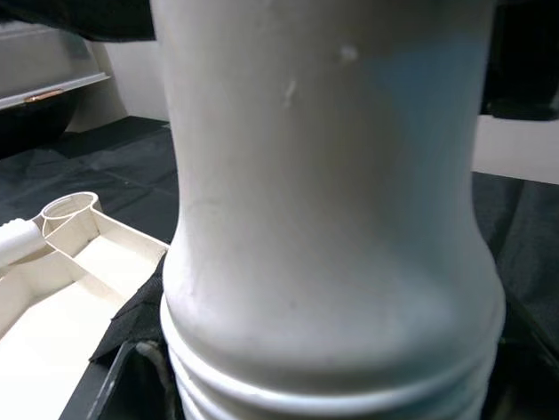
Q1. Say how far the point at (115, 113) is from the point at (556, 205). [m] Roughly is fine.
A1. Around 0.84 metres.

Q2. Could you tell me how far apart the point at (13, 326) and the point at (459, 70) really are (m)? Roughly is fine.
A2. Around 0.35 metres.

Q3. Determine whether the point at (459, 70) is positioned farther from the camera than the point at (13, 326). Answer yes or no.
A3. No.

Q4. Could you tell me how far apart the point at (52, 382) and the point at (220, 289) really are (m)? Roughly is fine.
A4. Around 0.24 metres.

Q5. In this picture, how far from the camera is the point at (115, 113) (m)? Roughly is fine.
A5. Around 0.83 metres.

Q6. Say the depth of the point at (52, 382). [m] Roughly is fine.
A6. Around 0.23 metres.

